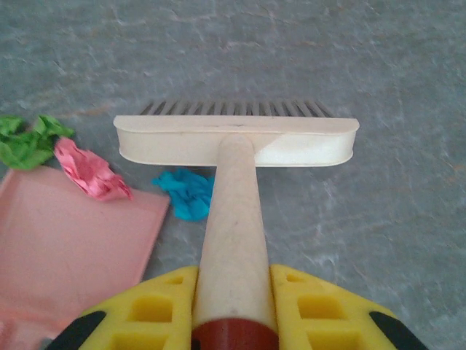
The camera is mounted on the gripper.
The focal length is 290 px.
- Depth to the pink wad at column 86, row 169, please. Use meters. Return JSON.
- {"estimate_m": 0.251}
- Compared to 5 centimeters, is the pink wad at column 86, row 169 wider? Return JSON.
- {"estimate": false}
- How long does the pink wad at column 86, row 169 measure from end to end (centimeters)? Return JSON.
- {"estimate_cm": 7.3}
